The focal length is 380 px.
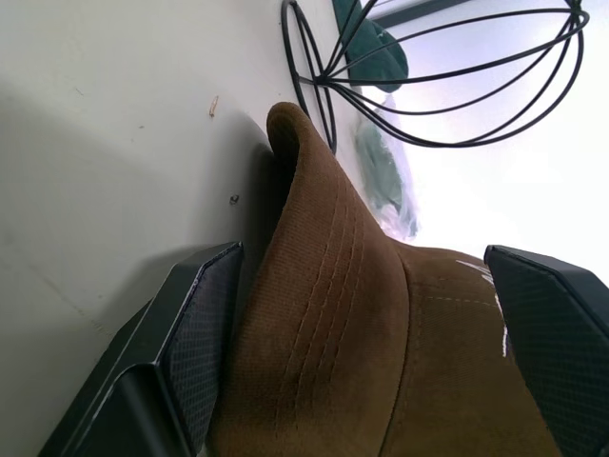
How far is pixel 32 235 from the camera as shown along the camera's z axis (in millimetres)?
63

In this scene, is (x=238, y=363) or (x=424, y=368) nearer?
(x=238, y=363)

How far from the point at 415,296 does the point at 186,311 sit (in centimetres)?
11.8

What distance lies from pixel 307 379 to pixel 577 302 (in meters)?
0.060

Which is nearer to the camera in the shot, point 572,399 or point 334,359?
point 572,399

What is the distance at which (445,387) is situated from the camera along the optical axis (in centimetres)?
12.9

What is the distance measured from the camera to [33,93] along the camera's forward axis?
0.220 ft

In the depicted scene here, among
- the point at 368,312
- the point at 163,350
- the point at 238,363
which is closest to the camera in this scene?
the point at 163,350

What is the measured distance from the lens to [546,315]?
0.074 m

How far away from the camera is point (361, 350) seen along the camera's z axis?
0.111 metres

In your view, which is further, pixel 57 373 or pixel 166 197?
pixel 166 197

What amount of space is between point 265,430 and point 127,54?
0.094m

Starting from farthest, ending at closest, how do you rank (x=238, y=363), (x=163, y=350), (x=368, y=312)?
1. (x=368, y=312)
2. (x=238, y=363)
3. (x=163, y=350)

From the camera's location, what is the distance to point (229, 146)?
0.404ft

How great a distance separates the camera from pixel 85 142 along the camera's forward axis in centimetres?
7.5

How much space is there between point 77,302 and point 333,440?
2.77 inches

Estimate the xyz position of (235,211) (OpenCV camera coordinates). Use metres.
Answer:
(-0.020, -0.005, 0.120)

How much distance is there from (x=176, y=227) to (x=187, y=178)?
1.5 cm

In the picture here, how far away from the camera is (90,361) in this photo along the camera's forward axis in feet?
0.223

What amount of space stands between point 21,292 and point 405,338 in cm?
11.3

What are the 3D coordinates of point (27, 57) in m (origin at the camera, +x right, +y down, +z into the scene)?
(-0.049, -0.031, 0.067)

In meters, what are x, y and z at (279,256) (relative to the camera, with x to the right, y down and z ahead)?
(-0.005, 0.007, 0.091)

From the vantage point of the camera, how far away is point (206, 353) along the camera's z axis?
72mm
